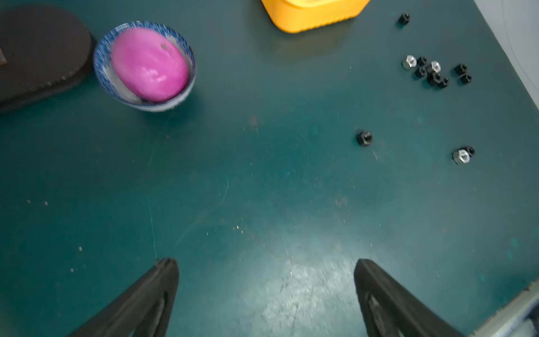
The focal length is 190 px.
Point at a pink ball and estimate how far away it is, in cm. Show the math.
Location: (148, 61)
Edges: (126, 86), (170, 42)
Size in the image = √((170 − 126)² + (86 − 42)²) = 62 px
Physical size ≈ 7.1 cm
Depth = focal length × physical size ÷ size in the image = 190 × 7.1 ÷ 62 = 21.8 cm
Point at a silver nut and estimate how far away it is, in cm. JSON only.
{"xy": [410, 62], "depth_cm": 40.2}
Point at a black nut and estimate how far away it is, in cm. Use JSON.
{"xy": [365, 138], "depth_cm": 33.4}
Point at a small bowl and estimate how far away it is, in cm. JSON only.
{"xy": [111, 83], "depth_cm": 23.2}
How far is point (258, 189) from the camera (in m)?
0.28
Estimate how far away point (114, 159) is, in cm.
25.3
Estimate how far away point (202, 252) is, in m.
0.25
